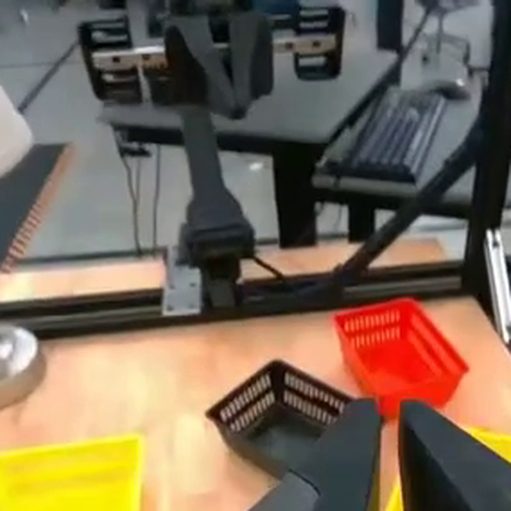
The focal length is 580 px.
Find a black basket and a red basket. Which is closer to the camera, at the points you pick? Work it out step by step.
Black basket: at (275, 415), depth: about 65.7 cm
Red basket: at (406, 364), depth: about 72.6 cm
Comparison: 65.7 < 72.6
Closer: black basket
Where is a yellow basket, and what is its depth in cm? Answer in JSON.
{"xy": [51, 493], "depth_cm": 56.1}
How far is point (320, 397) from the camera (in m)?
0.630
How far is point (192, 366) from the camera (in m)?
0.723
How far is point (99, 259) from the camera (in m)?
2.443
